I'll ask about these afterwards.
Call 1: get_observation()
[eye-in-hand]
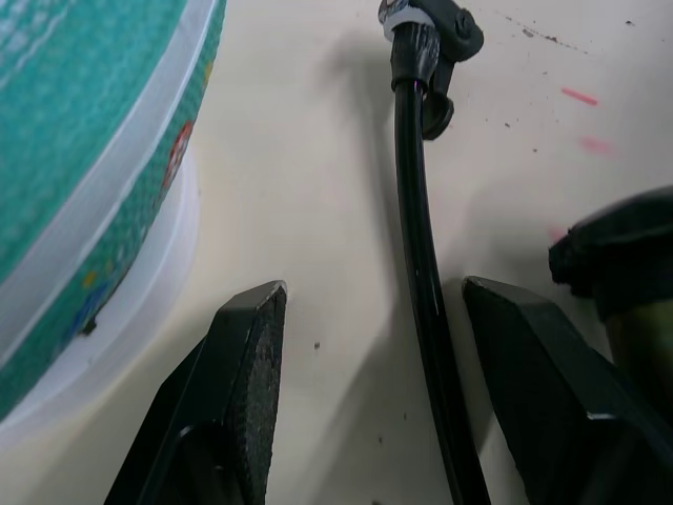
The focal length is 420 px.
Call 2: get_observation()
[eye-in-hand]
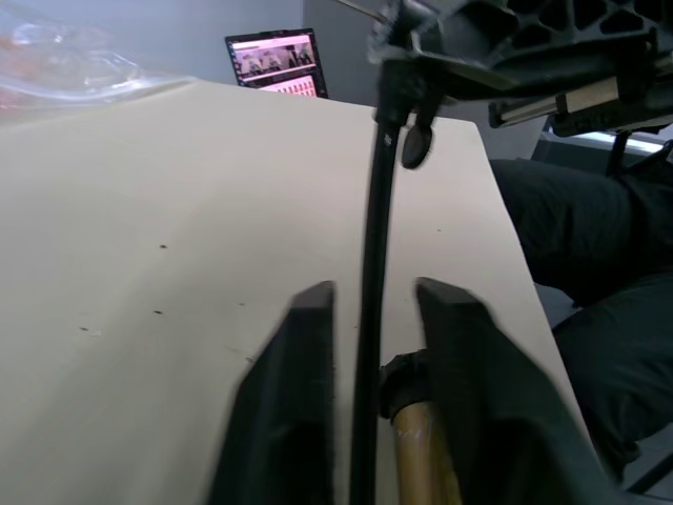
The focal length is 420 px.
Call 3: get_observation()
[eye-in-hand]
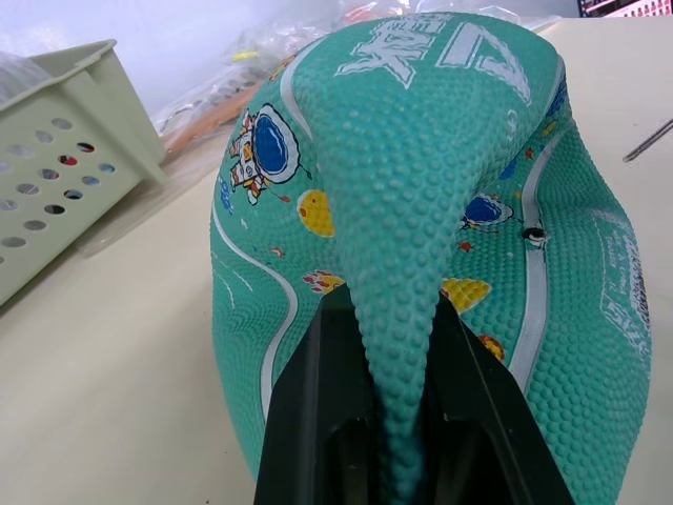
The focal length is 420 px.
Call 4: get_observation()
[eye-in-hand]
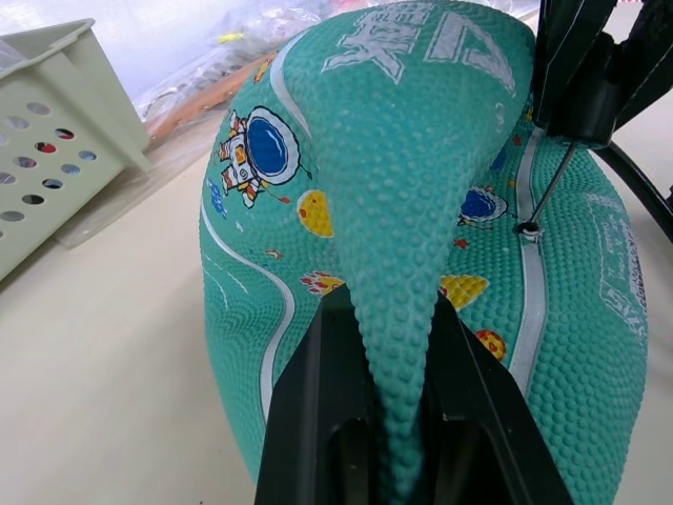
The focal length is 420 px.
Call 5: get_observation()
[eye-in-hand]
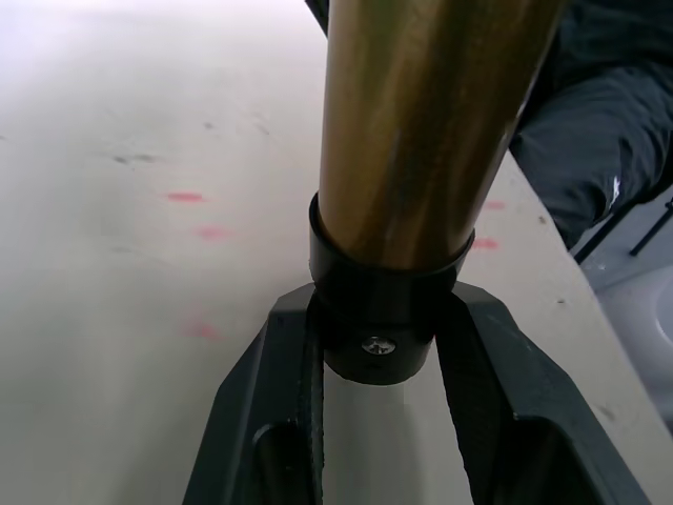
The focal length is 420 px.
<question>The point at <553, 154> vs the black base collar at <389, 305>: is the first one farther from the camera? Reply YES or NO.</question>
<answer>YES.</answer>
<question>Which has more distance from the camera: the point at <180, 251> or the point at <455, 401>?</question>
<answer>The point at <180, 251>.</answer>
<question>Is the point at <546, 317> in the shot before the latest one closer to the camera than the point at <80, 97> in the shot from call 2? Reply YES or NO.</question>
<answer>YES.</answer>
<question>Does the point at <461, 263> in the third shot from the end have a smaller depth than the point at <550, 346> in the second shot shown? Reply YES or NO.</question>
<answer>YES.</answer>
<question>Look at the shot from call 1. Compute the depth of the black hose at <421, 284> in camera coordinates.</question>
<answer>95 millimetres.</answer>
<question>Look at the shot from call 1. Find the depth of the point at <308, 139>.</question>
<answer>124 millimetres.</answer>
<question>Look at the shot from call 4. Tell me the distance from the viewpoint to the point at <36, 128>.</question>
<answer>301 millimetres.</answer>
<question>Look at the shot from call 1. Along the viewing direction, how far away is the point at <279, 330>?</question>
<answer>90 millimetres.</answer>
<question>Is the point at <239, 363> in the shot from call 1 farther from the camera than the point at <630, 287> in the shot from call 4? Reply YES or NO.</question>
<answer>NO.</answer>
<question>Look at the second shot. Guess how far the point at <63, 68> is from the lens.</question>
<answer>459 millimetres.</answer>
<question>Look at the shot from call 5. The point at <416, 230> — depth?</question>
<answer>63 millimetres.</answer>
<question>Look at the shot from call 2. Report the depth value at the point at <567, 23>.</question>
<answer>88 millimetres.</answer>
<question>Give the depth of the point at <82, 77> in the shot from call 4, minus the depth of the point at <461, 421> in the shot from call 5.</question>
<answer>247 millimetres.</answer>
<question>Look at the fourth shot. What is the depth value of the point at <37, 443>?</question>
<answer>206 millimetres.</answer>
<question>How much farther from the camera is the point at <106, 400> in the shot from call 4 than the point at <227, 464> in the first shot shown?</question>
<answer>156 millimetres.</answer>
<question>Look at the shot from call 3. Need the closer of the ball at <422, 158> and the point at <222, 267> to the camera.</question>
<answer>The ball at <422, 158>.</answer>
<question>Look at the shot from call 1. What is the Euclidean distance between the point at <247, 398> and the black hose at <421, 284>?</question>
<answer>48 millimetres.</answer>
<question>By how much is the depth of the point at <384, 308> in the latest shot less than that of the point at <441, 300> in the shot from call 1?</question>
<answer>20 millimetres.</answer>
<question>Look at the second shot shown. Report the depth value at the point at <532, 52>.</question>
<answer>89 millimetres.</answer>
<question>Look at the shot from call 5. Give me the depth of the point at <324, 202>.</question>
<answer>70 millimetres.</answer>
